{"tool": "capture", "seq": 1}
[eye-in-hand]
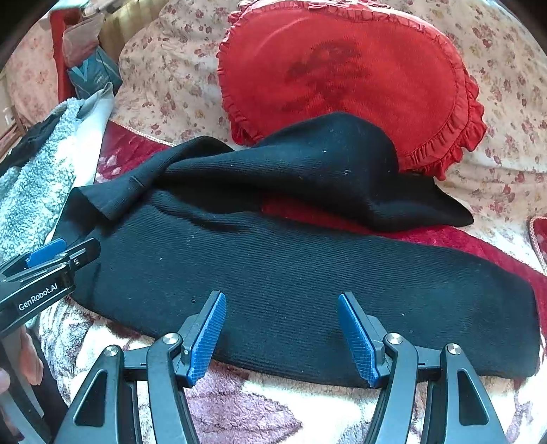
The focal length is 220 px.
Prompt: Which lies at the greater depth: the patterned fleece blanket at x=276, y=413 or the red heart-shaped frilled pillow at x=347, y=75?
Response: The red heart-shaped frilled pillow.

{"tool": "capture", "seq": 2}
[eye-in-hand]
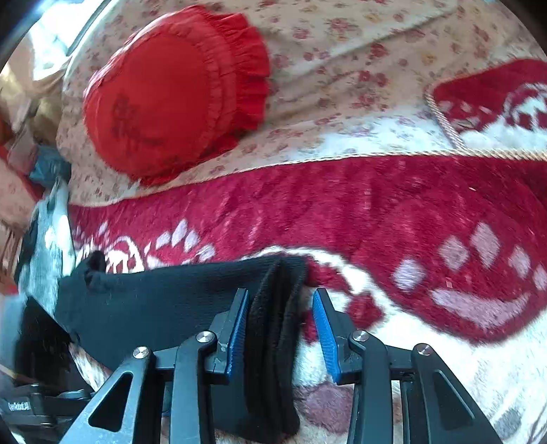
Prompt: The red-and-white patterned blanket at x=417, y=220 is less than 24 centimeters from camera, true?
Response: Yes.

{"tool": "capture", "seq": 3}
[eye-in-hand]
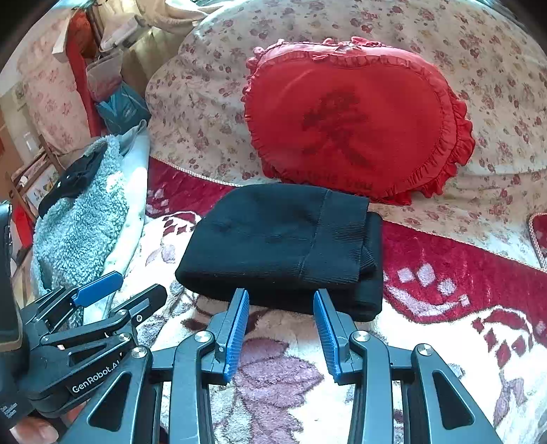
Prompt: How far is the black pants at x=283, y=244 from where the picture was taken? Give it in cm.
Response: 22.1 centimeters.

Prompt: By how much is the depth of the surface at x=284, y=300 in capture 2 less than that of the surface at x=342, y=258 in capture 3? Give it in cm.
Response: 6.6 centimeters.

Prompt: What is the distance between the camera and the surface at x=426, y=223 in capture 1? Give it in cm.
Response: 18.0 centimeters.

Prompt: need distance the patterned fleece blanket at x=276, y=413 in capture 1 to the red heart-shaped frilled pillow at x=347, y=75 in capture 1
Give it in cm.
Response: 33.1 centimeters.

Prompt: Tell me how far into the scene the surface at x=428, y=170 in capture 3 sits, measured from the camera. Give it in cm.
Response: 28.7 centimeters.

